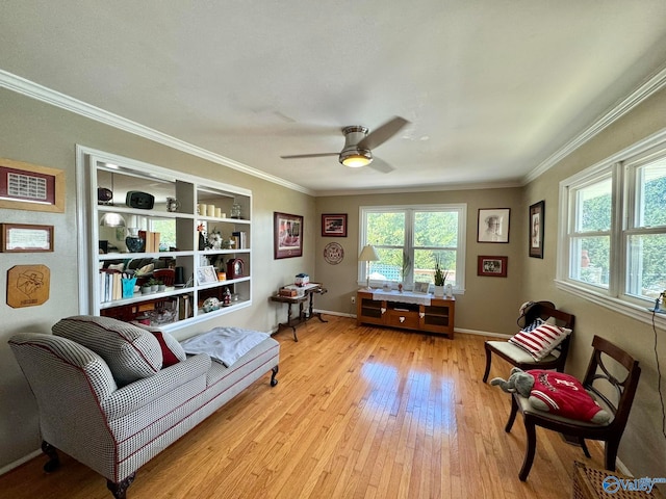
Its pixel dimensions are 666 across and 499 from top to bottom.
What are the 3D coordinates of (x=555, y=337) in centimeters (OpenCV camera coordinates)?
(195, 77, 236)

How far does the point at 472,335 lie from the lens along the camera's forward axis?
4270 millimetres

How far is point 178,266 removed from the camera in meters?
2.90

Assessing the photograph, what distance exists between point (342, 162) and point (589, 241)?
2.26m

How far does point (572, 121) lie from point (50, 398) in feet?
12.8

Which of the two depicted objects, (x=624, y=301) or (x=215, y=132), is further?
(x=215, y=132)

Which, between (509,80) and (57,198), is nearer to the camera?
(509,80)

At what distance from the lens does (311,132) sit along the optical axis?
227 centimetres

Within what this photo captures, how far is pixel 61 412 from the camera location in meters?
1.50

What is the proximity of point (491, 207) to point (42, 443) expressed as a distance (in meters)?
5.35

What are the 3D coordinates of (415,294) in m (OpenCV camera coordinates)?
(1.35, 0.74, 4.38)

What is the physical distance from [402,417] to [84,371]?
2.18m

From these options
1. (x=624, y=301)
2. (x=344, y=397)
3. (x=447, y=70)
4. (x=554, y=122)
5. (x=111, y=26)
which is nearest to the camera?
(x=111, y=26)

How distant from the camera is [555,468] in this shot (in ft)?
5.74

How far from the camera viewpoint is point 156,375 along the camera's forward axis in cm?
158

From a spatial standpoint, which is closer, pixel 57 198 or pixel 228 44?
pixel 228 44

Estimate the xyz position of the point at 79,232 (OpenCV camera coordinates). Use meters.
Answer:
(-1.83, -0.12, 1.94)

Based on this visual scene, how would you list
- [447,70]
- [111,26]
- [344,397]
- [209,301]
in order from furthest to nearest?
[209,301], [344,397], [447,70], [111,26]

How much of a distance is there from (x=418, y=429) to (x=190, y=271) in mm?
2593

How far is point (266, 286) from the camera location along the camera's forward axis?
402 cm

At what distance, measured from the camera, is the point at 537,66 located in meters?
1.40

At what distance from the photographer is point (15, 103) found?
5.35 feet

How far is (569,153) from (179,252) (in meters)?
3.87
